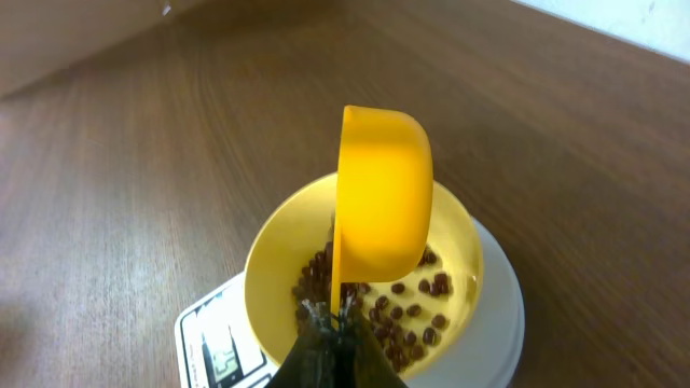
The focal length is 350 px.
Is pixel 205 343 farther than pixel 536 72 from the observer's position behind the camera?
No

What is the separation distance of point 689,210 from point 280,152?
1.093ft

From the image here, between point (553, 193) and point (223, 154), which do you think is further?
point (223, 154)

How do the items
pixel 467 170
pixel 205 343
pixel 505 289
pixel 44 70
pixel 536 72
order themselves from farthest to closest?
pixel 44 70
pixel 536 72
pixel 467 170
pixel 205 343
pixel 505 289

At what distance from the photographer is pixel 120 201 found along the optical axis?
393 mm

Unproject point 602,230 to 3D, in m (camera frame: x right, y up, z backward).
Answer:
(0.178, -0.025, -0.237)

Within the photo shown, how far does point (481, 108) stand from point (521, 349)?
229mm

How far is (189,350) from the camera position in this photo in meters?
0.24

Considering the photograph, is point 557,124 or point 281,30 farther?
point 281,30

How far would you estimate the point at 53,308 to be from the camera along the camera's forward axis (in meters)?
0.32

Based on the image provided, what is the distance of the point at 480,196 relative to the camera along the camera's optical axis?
0.28 meters

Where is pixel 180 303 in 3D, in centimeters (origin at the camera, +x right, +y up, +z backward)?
(-13.3, -9.1, -28.6)

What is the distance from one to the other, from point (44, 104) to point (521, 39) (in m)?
0.78

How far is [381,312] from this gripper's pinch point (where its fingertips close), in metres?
0.11

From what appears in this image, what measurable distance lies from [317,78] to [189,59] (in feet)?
0.91

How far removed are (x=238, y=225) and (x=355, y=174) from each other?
0.25 m

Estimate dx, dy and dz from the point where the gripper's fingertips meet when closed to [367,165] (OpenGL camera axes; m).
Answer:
(0.007, 0.043, -0.007)

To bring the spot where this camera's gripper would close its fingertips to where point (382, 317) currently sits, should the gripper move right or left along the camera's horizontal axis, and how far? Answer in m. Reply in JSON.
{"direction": "right", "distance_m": 0.022}

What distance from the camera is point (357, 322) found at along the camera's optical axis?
0.259 ft

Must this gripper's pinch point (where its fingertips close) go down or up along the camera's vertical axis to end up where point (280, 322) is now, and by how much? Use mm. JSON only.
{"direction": "down", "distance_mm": 34}

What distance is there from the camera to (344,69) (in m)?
0.45

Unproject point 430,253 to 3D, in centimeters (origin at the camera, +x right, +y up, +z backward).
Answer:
(5.2, -3.6, -20.6)

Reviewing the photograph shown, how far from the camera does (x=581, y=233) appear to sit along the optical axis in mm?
239

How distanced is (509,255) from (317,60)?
35.8 cm

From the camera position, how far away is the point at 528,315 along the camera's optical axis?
0.21m

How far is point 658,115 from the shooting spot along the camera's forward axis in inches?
11.11

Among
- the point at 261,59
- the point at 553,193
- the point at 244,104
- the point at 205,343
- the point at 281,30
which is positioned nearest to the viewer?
the point at 205,343
